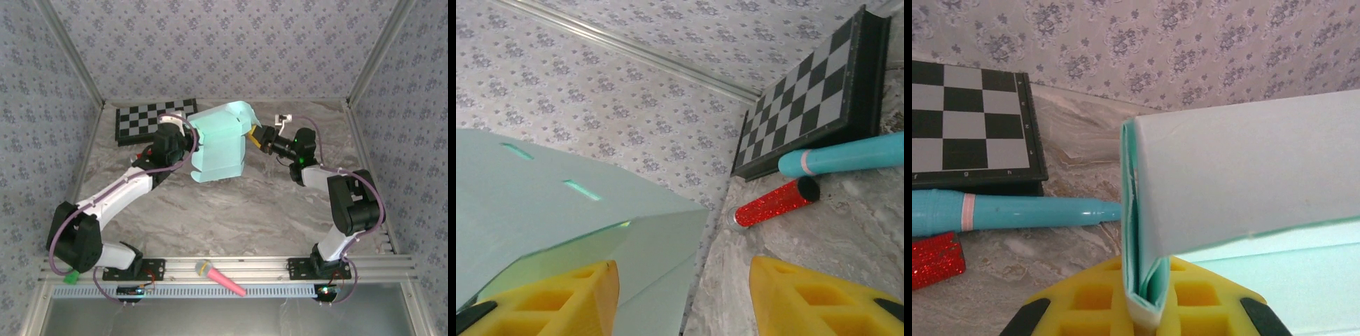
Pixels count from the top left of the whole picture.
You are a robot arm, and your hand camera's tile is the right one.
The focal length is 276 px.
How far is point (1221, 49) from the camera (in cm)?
47.9
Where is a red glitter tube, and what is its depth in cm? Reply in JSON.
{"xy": [936, 261], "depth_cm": 22.5}
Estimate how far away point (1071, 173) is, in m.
0.372
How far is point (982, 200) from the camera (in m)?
0.265
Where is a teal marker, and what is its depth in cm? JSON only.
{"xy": [1017, 212], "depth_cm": 27.9}
